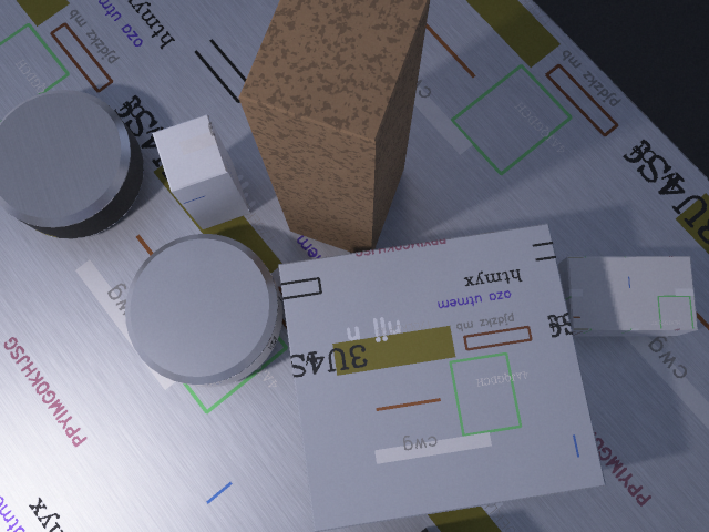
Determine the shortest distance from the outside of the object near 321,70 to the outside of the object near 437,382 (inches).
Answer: 0.3 inches
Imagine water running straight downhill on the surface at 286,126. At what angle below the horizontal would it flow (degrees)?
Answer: 90°
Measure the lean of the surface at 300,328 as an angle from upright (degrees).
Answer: 90°
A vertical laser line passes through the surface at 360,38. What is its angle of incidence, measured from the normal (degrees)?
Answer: 0°
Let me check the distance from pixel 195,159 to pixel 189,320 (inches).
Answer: 3.5 inches
